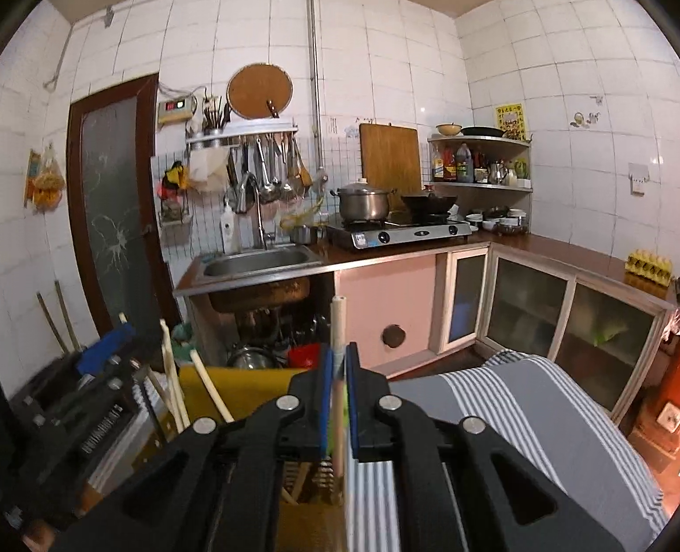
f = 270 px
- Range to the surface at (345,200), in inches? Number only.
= 48.6
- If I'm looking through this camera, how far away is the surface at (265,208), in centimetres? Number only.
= 136.3
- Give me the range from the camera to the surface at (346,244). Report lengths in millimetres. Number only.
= 1196
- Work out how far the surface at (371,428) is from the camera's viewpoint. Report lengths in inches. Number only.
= 2.8
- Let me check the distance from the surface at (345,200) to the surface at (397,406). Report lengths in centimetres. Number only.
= 122.1
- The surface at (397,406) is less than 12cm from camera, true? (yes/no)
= Yes
